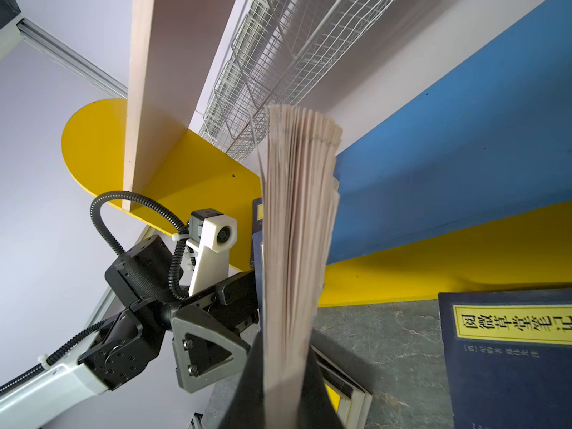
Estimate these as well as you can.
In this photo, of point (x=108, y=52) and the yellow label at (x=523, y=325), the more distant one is point (x=108, y=52).
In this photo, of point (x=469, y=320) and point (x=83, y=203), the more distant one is point (x=83, y=203).
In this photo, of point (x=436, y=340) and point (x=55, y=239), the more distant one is point (x=55, y=239).
